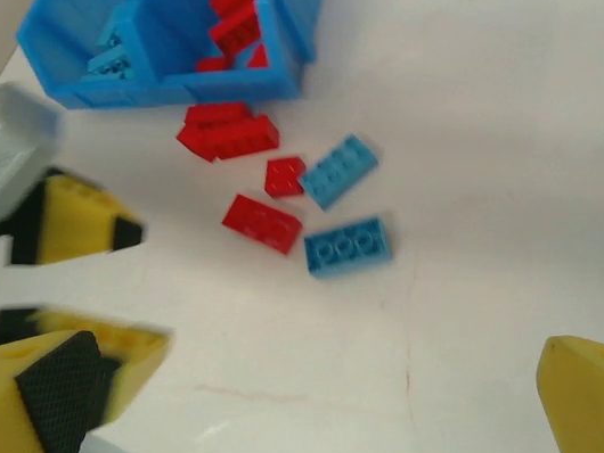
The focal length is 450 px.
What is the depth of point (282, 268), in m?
0.38
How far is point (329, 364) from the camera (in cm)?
33.7
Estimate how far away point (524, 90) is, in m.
0.37
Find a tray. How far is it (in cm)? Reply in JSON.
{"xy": [87, 1], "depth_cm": 53.9}
